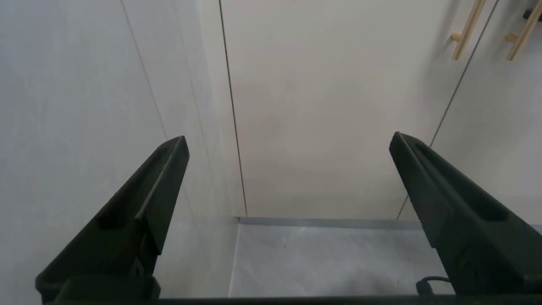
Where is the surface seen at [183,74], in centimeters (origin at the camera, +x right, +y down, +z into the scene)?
(-10.3, -9.7, 32.7)

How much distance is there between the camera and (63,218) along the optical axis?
15.9 cm

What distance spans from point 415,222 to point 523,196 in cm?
25.4

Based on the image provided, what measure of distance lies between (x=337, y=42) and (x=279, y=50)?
9.1cm

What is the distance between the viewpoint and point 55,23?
0.146 m

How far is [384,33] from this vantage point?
41.9cm

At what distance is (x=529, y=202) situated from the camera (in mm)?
659

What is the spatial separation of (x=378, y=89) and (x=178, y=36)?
34.2 cm

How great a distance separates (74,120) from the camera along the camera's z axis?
0.530 feet

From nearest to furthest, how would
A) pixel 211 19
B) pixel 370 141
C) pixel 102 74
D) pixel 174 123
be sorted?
1. pixel 102 74
2. pixel 174 123
3. pixel 211 19
4. pixel 370 141

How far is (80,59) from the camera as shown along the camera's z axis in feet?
0.540

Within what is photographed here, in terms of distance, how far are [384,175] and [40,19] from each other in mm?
626

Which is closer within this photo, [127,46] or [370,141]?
[127,46]

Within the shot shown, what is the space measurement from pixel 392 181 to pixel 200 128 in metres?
0.463

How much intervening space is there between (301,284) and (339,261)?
123 millimetres

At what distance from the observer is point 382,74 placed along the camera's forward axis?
0.464 metres

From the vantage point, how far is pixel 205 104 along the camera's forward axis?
425 mm

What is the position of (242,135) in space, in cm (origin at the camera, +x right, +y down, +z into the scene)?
(-5.3, -4.0, 54.3)

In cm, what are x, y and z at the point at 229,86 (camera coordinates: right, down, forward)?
(-6.9, -11.8, 47.3)

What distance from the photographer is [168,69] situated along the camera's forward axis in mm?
286

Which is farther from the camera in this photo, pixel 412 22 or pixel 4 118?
pixel 412 22

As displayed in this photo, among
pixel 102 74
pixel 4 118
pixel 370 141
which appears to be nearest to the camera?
pixel 4 118

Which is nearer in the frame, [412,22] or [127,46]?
[127,46]
